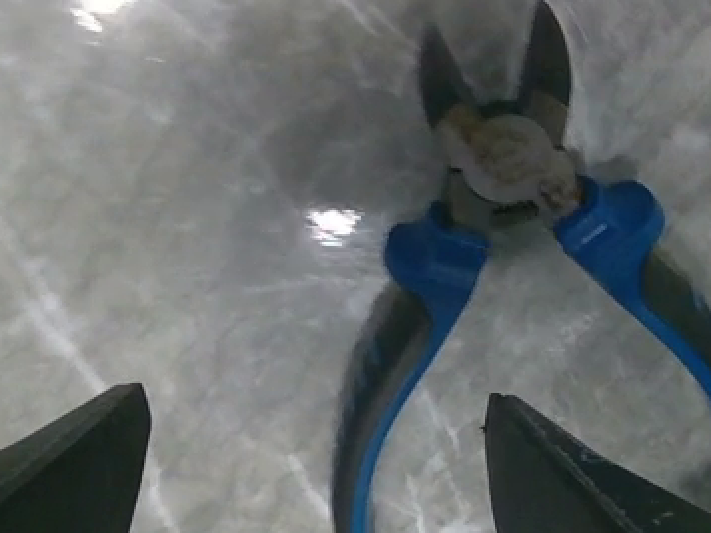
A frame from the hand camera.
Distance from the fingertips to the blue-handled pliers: 5.9 cm.
